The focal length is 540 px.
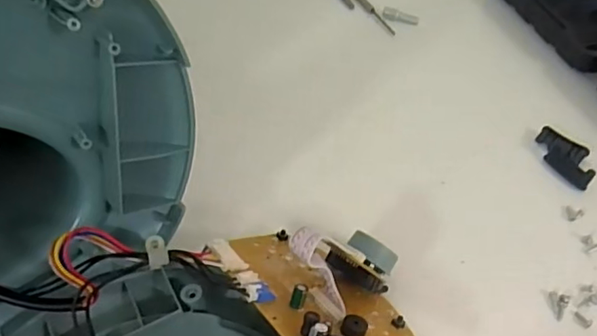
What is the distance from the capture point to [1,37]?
0.269 metres

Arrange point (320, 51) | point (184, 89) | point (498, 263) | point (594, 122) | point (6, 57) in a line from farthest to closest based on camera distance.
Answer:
point (320, 51), point (594, 122), point (498, 263), point (184, 89), point (6, 57)

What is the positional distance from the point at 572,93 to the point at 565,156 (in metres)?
0.075

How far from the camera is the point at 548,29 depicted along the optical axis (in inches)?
19.03

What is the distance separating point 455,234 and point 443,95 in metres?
0.140

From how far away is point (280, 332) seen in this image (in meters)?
0.278

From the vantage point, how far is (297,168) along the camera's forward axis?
415 millimetres

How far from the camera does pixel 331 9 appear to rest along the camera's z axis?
538 millimetres

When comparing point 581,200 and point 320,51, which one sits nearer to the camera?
point 581,200

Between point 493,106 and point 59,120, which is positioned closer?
point 59,120

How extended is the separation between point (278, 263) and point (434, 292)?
0.331 feet

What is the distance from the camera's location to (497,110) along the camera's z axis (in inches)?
17.28

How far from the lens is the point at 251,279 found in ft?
0.989

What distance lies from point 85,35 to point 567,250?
314mm

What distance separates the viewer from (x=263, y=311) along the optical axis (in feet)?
0.951

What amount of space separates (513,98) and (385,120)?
0.112 metres

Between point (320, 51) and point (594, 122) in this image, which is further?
point (320, 51)

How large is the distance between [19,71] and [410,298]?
0.242 metres

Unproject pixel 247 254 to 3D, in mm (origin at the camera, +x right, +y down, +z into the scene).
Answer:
(-30, 53, 334)

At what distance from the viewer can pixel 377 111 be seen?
45.0cm

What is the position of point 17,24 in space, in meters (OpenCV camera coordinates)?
(-0.122, -0.062, 0.267)

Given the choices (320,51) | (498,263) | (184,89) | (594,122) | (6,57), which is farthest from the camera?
(320,51)

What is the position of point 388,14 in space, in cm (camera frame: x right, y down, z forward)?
(8.8, -14.4, 52.8)
